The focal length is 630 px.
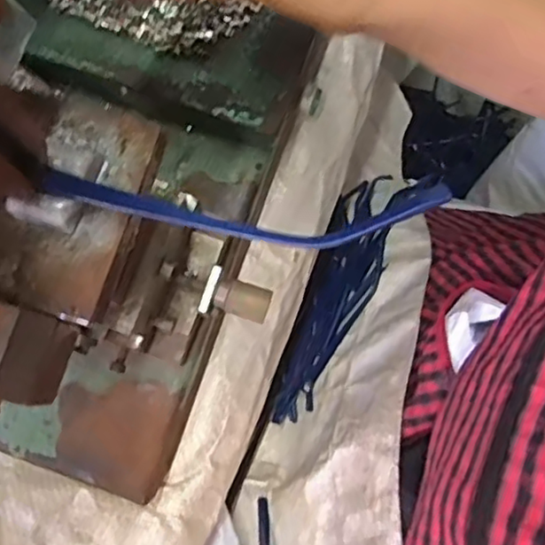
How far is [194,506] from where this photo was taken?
1.358ft

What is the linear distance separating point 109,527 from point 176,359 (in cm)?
12.5

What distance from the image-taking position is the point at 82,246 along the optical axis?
0.23m

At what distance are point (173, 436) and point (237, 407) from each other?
0.189ft

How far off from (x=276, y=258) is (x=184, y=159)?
0.10 meters

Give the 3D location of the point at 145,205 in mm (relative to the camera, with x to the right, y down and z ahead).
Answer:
(-44, -24, 218)

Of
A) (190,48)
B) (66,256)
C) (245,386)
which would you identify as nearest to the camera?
(66,256)

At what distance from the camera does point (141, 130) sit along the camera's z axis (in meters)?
0.24

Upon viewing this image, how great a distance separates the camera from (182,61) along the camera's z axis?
0.39 metres

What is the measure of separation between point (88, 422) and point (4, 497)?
0.09 metres

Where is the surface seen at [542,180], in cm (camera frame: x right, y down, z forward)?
(34.8, -12.1, 82.3)

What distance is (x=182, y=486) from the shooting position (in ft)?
1.36

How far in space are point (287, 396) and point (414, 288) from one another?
5.66 inches

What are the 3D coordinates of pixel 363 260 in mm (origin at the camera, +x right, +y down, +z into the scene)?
(84, -13, 597)

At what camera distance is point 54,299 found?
8.92 inches

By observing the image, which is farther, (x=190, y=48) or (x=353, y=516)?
(x=353, y=516)

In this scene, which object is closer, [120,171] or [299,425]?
[120,171]

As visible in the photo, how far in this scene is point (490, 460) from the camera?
0.954 ft

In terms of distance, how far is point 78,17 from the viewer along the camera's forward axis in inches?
15.57

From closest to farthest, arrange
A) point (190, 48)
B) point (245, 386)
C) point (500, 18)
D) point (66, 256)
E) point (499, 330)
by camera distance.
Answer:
point (66, 256) < point (500, 18) < point (499, 330) < point (190, 48) < point (245, 386)

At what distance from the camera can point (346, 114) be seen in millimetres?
479

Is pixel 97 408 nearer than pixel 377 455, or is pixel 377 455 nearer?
pixel 97 408

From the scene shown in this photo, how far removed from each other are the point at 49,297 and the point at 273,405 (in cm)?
33.9
